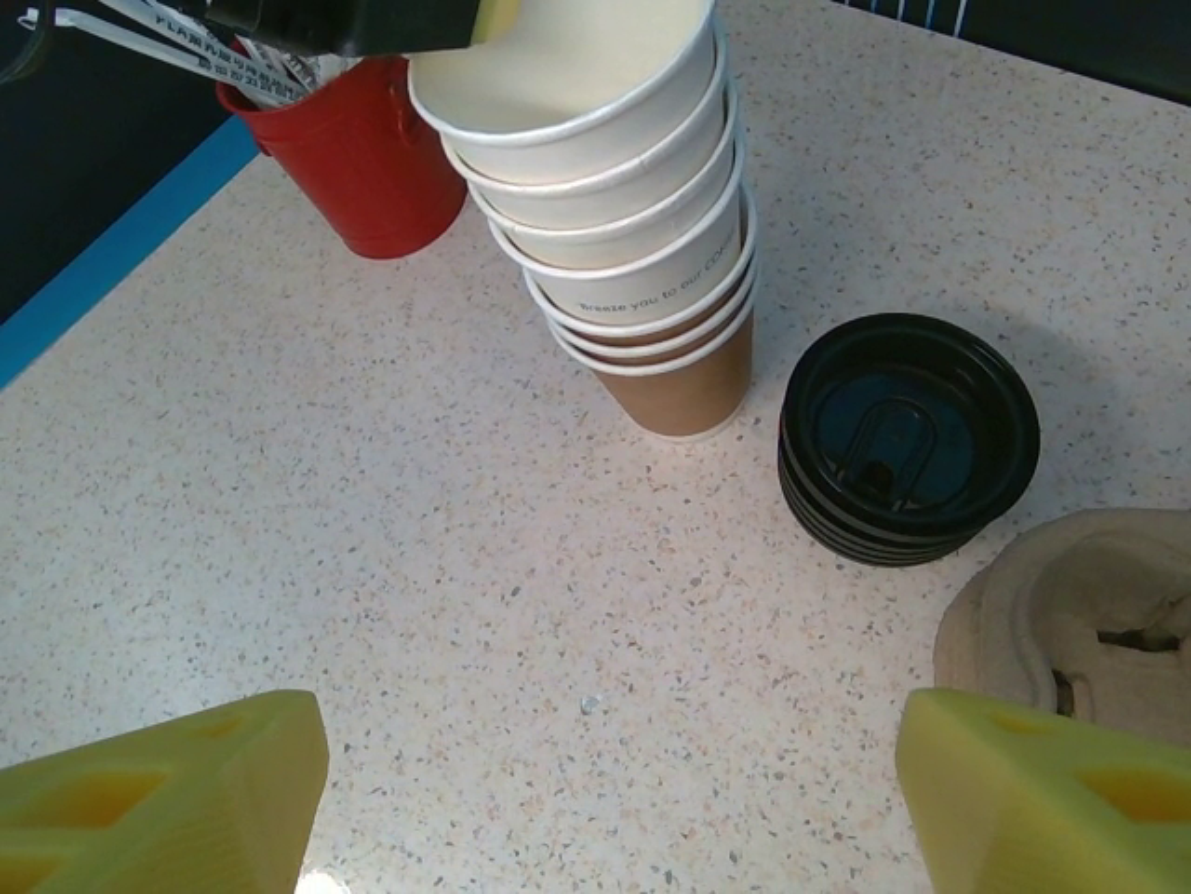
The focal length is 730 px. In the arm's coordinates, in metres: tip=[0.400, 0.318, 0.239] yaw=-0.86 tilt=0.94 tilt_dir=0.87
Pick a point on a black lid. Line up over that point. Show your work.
Black lid: pixel (907, 447)
Going straight down, the gripper lands at: (731, 788)
Error right in the image: about 0.080 m
Error up in the image: about 0.116 m
Image right, in the arm's axes = (cos(yaw), sin(yaw)) = (cos(-0.86), sin(-0.86)) = (0.652, -0.758)
Image up, in the arm's axes = (-sin(yaw), cos(yaw)) = (0.758, 0.652)
Move = error right * image right + error up * image up = 0.080 * (0.652, -0.758) + 0.116 * (0.758, 0.652) = (0.140, 0.015) m
New position = tip + move = (0.400, 0.318) + (0.140, 0.015) = (0.540, 0.333) m
Length of the move = sqrt(0.140^2 + 0.015^2) = 0.141 m
Lined up to begin with (within 0.02 m)? 0.141 >= 0.02, so no
